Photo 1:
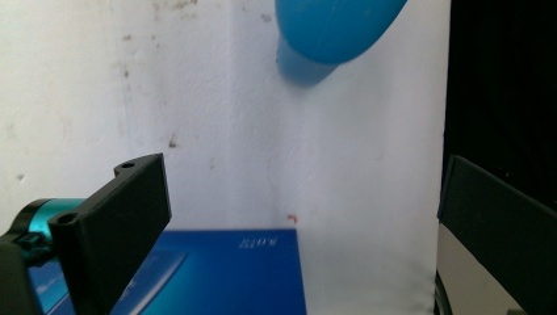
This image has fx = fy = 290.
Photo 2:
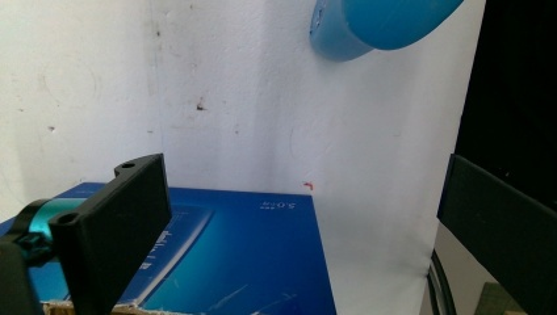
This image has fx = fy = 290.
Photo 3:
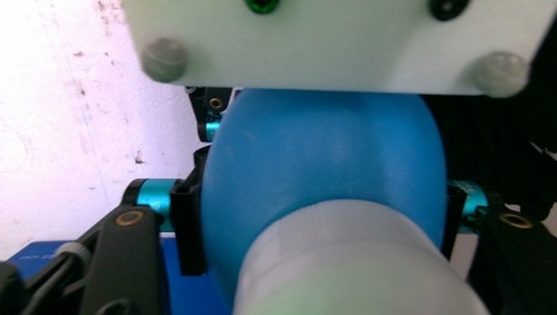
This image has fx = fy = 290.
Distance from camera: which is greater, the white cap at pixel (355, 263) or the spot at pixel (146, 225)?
the spot at pixel (146, 225)
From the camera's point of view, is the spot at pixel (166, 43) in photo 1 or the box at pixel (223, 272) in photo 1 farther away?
the spot at pixel (166, 43) in photo 1
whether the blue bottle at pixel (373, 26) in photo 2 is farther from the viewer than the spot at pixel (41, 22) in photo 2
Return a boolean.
false
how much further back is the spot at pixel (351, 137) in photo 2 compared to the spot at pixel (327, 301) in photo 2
126mm
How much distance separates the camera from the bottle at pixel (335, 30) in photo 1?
106mm
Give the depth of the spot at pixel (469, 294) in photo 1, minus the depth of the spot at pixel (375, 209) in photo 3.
247mm
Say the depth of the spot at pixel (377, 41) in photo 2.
123mm
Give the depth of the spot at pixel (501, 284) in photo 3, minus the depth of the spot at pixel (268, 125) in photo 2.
-215mm
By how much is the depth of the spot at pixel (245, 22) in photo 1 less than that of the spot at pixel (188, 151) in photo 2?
39mm
